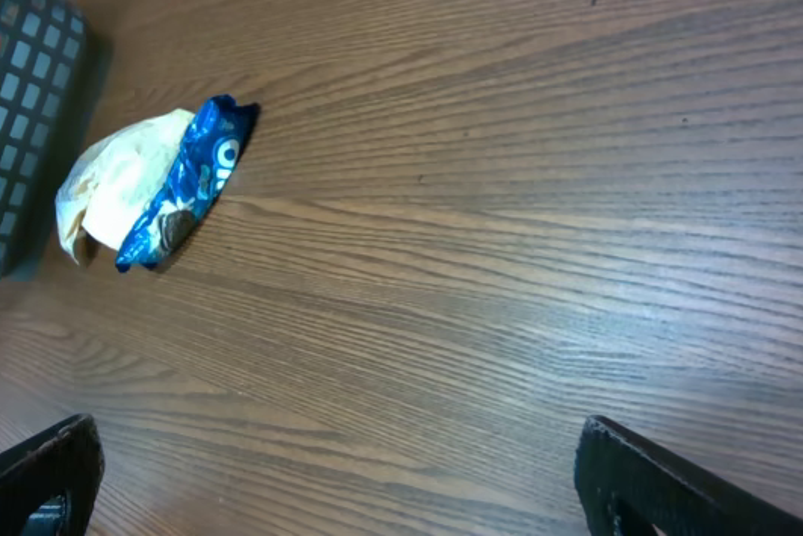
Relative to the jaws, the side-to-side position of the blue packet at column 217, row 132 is 10.4 centimetres left.
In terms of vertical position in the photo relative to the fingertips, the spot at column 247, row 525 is further down.
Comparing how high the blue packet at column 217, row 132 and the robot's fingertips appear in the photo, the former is higher.
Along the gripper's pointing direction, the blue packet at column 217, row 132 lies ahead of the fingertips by 35.6 centimetres.
